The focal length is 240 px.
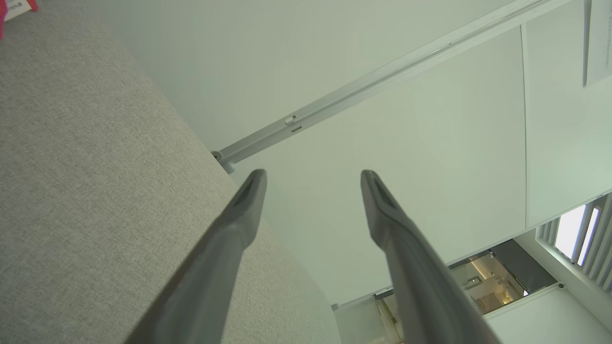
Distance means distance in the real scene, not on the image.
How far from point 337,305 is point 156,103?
123.6 centimetres

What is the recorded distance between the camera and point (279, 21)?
580 millimetres

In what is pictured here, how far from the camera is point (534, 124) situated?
82.5cm

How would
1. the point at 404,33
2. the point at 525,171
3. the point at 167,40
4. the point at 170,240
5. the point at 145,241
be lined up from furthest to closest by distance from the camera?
the point at 525,171 → the point at 404,33 → the point at 167,40 → the point at 170,240 → the point at 145,241

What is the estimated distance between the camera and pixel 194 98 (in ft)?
2.12

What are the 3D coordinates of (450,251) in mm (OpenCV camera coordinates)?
(678, 412, 1088)

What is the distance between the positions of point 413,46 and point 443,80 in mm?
160

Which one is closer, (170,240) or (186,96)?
(170,240)

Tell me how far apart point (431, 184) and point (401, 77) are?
0.45 metres

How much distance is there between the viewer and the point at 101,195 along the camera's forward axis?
19.1 cm

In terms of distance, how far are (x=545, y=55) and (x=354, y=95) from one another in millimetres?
615

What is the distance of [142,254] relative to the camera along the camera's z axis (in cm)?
20.3

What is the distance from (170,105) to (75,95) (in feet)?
0.50

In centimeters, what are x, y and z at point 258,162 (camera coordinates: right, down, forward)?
(-15.8, -0.5, 77.6)

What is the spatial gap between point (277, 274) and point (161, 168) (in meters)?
0.29

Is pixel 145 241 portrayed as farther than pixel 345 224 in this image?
No

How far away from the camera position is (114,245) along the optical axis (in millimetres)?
184

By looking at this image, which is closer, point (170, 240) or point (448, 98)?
point (170, 240)

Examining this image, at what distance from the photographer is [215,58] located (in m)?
0.60

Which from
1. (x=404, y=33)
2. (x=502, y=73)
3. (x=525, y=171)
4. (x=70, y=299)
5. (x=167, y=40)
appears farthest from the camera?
(x=525, y=171)

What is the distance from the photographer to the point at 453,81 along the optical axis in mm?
724

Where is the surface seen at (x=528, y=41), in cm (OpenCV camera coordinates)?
(68.1, -37.7, 68.4)

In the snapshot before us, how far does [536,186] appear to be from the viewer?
0.94 meters
